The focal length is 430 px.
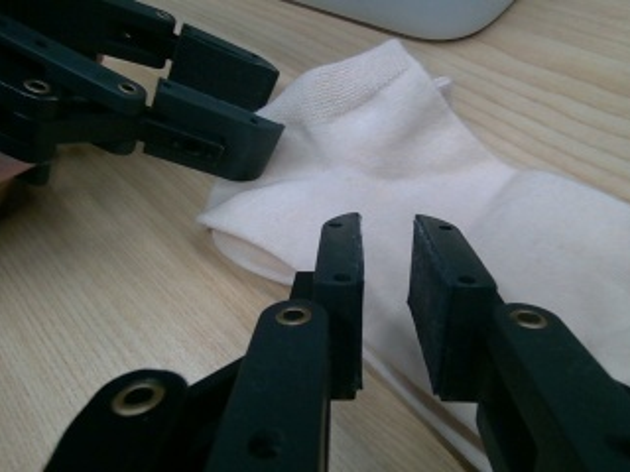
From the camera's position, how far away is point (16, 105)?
11.0cm

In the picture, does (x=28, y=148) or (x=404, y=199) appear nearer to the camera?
(x=28, y=148)

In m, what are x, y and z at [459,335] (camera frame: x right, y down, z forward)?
(0.024, 0.017, 0.070)

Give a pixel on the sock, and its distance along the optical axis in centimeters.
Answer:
(447, 168), 14.6 centimeters

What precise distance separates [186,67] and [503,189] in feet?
0.415

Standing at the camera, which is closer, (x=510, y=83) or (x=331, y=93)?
(x=331, y=93)

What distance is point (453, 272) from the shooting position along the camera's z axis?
0.072 m

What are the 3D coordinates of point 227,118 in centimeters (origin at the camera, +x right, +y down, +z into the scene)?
(-2.7, -3.7, 13.6)

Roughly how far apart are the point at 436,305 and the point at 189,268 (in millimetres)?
103

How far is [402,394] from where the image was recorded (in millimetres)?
115

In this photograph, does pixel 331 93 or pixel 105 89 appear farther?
pixel 331 93

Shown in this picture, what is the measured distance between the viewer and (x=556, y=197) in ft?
0.444

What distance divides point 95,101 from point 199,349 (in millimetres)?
78

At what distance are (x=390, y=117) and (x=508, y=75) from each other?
2.68 inches

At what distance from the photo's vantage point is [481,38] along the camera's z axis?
18.7cm

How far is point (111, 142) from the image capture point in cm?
13.1

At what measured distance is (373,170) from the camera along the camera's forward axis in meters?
0.143

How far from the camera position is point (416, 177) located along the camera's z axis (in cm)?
14.4
